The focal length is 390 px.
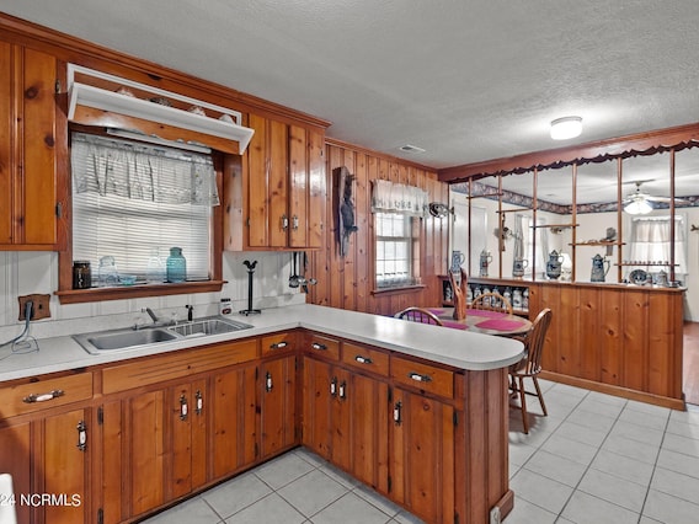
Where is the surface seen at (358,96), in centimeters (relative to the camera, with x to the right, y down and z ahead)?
(7, -119, 281)

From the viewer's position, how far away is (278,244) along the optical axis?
119 inches

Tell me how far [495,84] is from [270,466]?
2894mm

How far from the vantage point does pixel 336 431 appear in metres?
2.43

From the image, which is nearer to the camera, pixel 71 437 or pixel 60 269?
pixel 71 437

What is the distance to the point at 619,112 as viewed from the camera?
2.97 m

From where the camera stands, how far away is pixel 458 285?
365 centimetres

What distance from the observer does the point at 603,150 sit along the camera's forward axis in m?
3.74

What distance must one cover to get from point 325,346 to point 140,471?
115 cm

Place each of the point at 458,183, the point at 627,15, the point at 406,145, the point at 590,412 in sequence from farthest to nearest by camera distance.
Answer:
the point at 458,183
the point at 406,145
the point at 590,412
the point at 627,15

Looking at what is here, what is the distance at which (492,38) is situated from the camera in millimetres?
2008

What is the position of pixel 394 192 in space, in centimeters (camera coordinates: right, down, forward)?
(52, -80, 449)

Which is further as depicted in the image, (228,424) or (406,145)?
(406,145)

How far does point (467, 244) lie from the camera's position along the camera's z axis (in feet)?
18.5

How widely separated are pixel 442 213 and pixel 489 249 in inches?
58.2

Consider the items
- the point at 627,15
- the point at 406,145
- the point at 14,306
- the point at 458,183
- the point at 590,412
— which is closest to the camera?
the point at 627,15

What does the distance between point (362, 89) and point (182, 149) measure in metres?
1.30

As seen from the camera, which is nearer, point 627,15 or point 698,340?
point 627,15

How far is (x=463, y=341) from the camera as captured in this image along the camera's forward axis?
2.06 meters

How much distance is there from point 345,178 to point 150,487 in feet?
9.51

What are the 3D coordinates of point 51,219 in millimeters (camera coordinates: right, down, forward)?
(-1524, -218, 2072)

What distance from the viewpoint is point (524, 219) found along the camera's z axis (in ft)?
23.4

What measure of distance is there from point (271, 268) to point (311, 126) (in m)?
1.24
